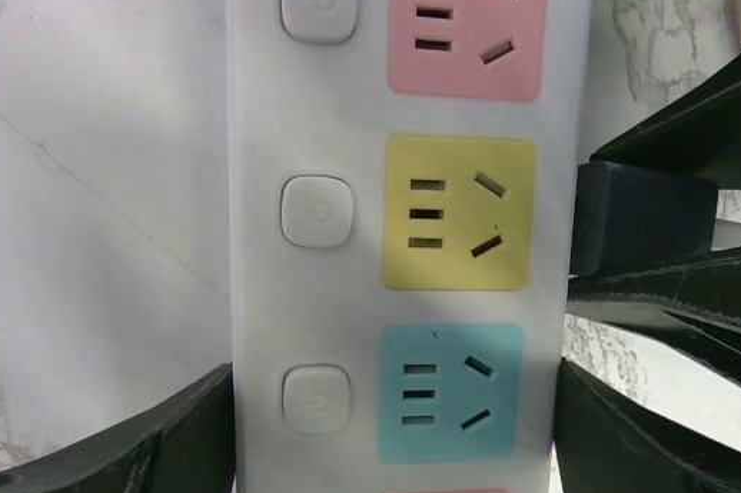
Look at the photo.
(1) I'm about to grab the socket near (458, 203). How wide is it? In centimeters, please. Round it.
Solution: Close to 3 cm.
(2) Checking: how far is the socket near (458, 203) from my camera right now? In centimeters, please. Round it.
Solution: The socket near (458, 203) sits about 12 cm away.
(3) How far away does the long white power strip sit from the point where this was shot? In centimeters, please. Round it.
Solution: 12 cm.
